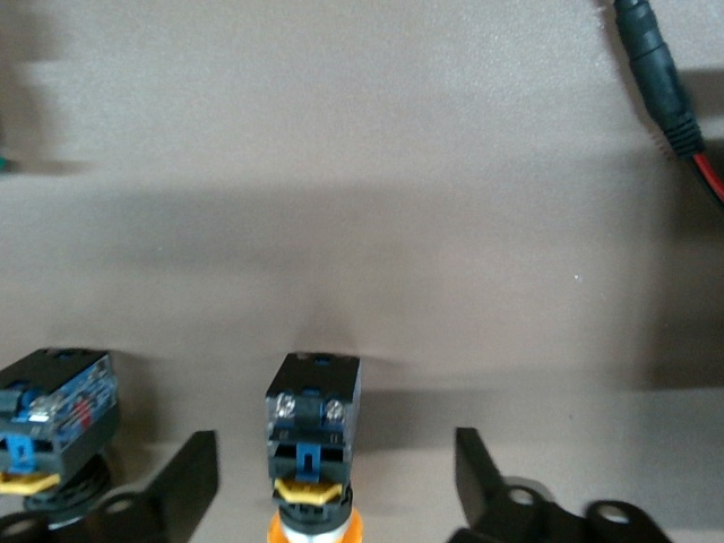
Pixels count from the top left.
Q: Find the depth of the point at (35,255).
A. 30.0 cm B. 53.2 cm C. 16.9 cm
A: C
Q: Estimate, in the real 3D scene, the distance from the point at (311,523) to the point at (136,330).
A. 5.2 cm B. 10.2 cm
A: B
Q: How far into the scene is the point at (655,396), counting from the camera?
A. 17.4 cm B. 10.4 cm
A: A
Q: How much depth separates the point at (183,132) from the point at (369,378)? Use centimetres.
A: 2.6 cm
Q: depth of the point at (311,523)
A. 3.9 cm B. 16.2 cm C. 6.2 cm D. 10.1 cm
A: B
